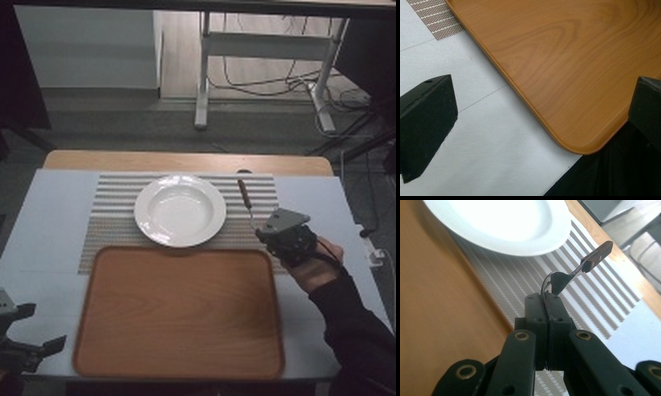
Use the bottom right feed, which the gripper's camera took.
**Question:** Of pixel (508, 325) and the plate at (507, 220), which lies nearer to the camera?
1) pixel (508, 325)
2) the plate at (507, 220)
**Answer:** 1)

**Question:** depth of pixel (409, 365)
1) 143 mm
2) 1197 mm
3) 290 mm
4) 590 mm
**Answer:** 1)

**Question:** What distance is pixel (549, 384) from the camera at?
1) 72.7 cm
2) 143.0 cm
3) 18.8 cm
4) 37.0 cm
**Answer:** 3)

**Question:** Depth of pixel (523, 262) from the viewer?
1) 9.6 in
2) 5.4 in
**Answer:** 1)

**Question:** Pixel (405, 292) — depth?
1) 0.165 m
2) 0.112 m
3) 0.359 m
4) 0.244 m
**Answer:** 1)

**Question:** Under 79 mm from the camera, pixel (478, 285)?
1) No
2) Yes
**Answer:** 1)

